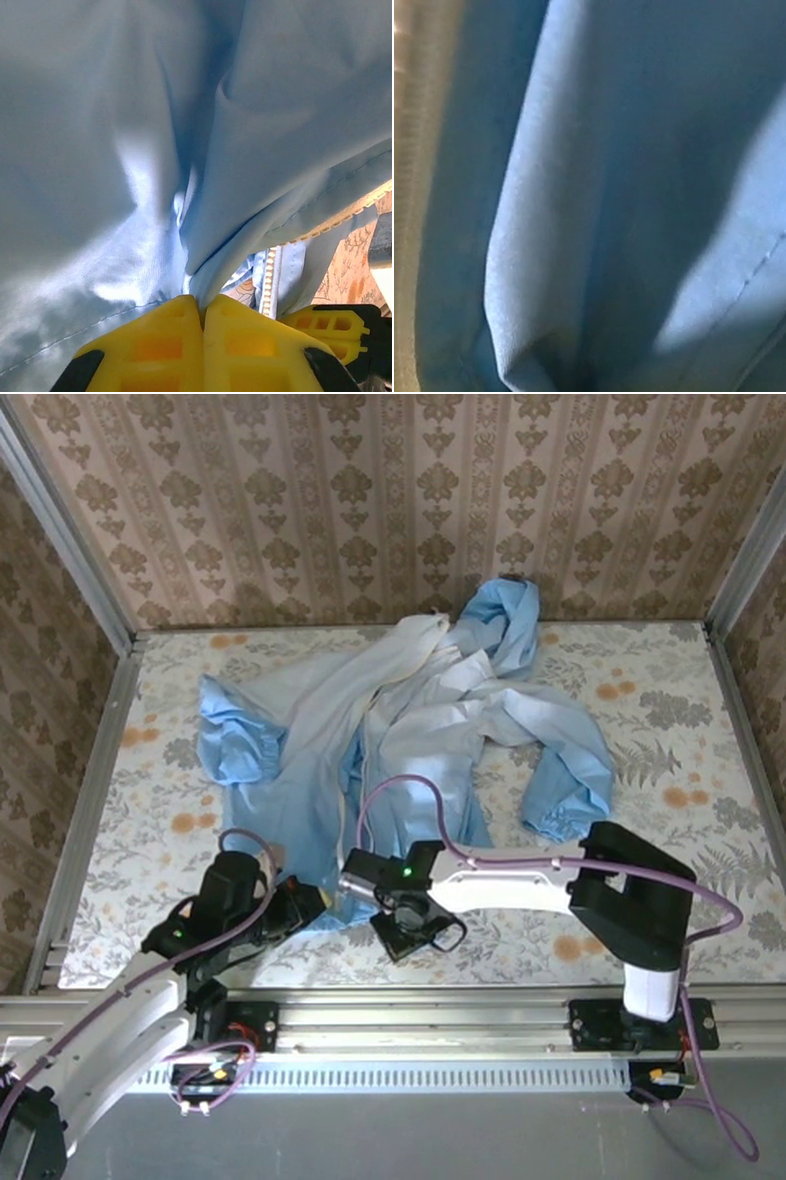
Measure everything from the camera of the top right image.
Is the point at (x=620, y=188) more distant from the camera than 0.1 m? (yes/no) -> no
Camera-to-point at (x=757, y=170) range? Roughly is fine. -> around 0.08 m
i need the depth for the point at (x=400, y=382)
Roughly is fine. -> around 0.08 m
Range to the point at (x=647, y=334)? Roughly is fine. -> around 0.09 m
What is the true 3D distance from the point at (x=400, y=382) to the point at (x=678, y=80)? Roughly is fine. -> around 0.06 m
I'd like the distance from the camera to the point at (x=678, y=80). Roughly is fine. -> around 0.07 m
Measure how far the point at (x=422, y=210) and the point at (x=647, y=334) are from each other. Roughly is fine. -> around 0.04 m
